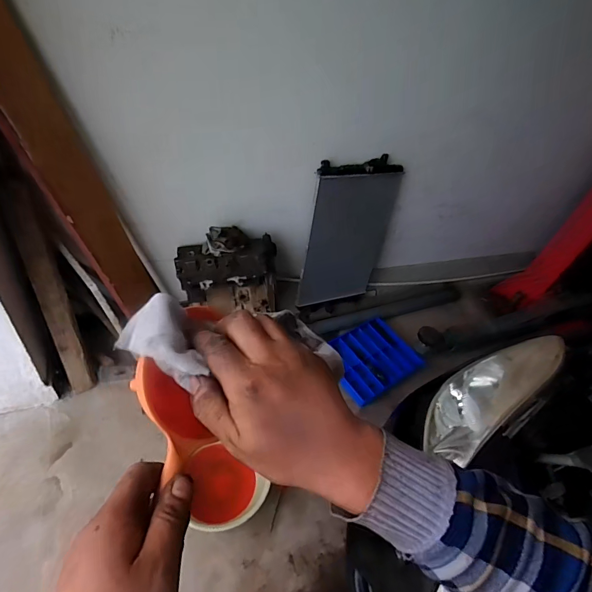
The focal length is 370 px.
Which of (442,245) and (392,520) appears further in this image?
(442,245)

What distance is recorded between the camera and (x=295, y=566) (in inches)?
48.80

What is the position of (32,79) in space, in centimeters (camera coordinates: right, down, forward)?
(-64.2, -52.8, 91.3)

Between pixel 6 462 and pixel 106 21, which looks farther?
pixel 6 462

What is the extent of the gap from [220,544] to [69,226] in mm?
1113

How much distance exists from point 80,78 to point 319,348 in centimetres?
118.2

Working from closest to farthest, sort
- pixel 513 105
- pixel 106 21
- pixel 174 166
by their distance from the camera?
pixel 106 21
pixel 174 166
pixel 513 105

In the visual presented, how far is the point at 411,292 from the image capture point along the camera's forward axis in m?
2.17

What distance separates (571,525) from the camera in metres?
0.27

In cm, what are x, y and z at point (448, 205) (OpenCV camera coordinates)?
(75.9, -45.1, 186.8)

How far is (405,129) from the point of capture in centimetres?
166.6

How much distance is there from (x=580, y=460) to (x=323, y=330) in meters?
1.30

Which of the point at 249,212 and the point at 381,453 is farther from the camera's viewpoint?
the point at 249,212

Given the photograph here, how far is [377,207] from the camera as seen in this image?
1.79m

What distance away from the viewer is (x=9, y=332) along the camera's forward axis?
1.16m

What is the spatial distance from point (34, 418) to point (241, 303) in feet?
2.96

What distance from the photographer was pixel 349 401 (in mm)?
1706

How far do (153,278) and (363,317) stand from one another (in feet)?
3.70

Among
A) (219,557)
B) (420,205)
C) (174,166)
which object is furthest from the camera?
(420,205)

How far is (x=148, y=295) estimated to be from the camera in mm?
1469

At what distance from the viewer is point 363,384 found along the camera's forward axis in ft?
5.96

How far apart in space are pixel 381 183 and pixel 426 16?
62.4 centimetres

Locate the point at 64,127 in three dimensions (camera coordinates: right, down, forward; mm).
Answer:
(-628, -455, 1014)
